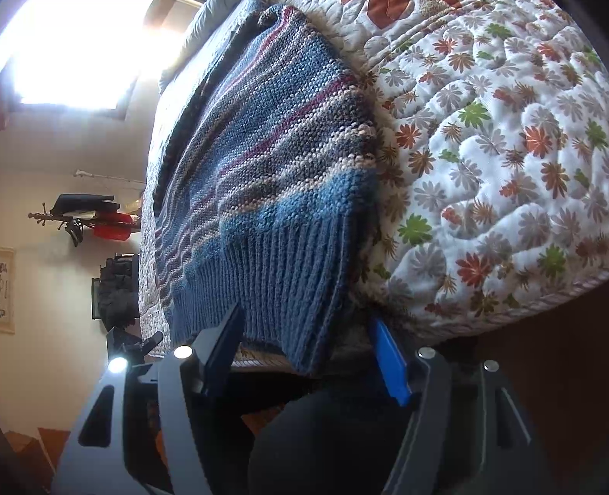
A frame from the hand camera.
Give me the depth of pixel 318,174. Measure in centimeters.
13.0 centimeters
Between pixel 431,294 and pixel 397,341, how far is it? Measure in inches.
1.0 inches
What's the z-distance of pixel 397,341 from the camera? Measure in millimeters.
84 millimeters
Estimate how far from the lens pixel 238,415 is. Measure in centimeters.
41.5 centimeters
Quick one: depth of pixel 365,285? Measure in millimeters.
113 millimeters
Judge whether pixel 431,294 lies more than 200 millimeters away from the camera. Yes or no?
no
